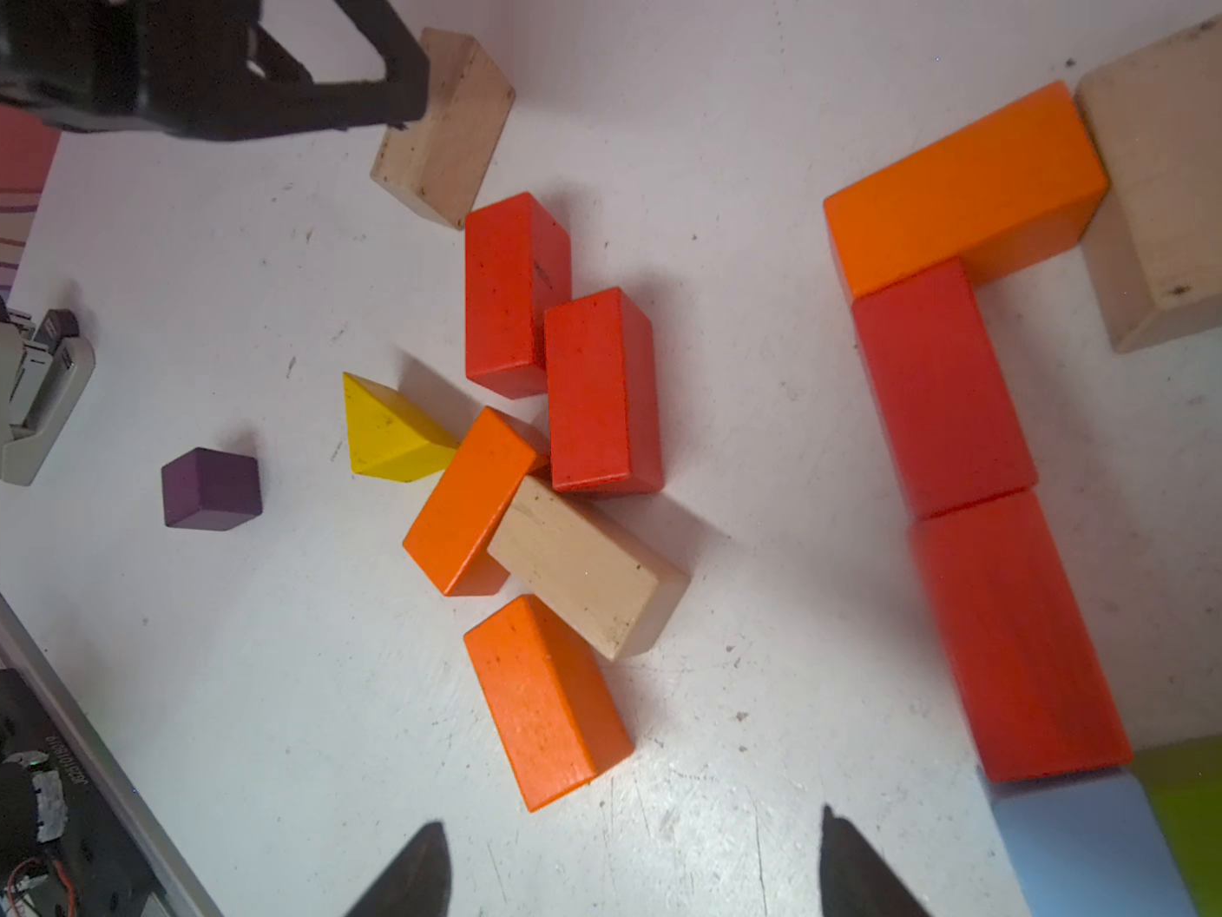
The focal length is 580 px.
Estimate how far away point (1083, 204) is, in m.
0.144
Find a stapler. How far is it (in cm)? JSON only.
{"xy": [19, 383], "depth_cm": 35.9}
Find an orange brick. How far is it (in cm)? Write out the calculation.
Location: (470, 500)
Edges: (439, 589), (525, 424)
Size in the image = sqrt((525 - 439)^2 + (589 - 424)^2) = 186 px
True size: about 6.3 cm
Depth = focal length * true size / size in the image = 580 * 6.3 / 186 = 19.6 cm
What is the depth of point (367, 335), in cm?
27.4
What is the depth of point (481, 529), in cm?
20.4
